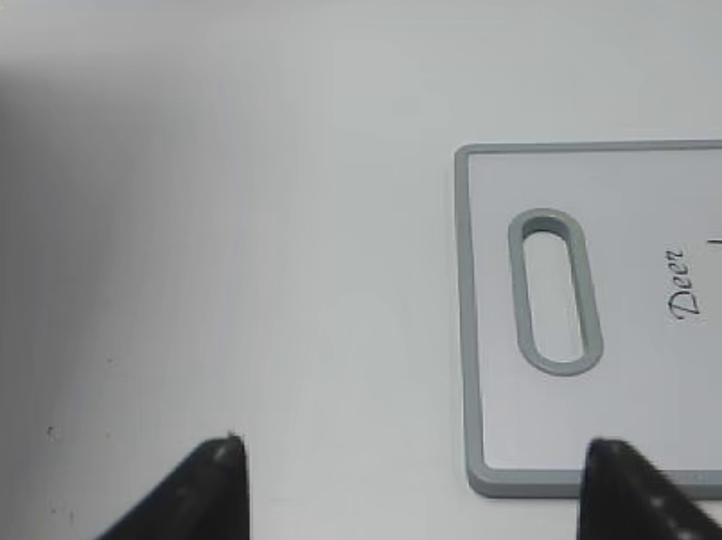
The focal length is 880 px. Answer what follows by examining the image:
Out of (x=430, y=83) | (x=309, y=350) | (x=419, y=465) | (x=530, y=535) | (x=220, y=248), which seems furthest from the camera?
(x=430, y=83)

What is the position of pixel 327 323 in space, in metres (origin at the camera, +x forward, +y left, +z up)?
(0.454, 0.017, -0.028)

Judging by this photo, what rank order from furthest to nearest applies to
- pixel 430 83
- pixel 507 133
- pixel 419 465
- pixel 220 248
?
pixel 430 83 > pixel 507 133 > pixel 220 248 > pixel 419 465

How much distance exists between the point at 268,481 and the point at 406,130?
0.25 meters

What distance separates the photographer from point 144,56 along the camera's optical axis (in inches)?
24.81

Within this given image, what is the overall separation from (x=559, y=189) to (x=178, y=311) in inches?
8.77

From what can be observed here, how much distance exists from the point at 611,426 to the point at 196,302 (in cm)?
22.0

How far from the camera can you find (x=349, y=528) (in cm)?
37.7

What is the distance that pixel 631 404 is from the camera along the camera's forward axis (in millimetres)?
402

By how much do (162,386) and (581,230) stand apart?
0.769ft

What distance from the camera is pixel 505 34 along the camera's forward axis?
0.62 meters

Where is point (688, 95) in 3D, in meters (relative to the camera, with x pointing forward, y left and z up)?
(0.556, -0.209, 0.111)

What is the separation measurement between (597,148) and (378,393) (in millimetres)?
213

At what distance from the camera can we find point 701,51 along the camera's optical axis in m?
0.59

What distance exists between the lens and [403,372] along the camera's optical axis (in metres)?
0.43

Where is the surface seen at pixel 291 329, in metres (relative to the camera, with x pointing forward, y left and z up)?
(0.453, 0.035, -0.030)

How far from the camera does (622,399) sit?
404mm

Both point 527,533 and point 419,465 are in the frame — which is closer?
point 527,533

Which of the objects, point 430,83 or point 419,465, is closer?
point 419,465

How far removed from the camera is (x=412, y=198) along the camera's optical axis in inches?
20.14

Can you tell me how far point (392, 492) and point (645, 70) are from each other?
0.34 m

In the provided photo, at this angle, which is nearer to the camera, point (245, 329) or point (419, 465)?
point (419, 465)

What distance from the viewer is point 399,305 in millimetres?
458
